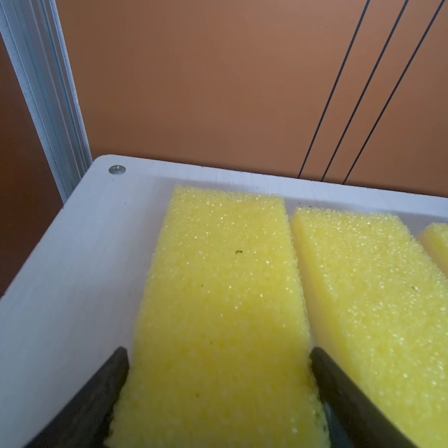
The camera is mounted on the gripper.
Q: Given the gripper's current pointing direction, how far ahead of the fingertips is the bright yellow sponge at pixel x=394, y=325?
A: Around 1.4 cm.
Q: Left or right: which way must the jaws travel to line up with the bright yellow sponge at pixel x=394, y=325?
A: Right.
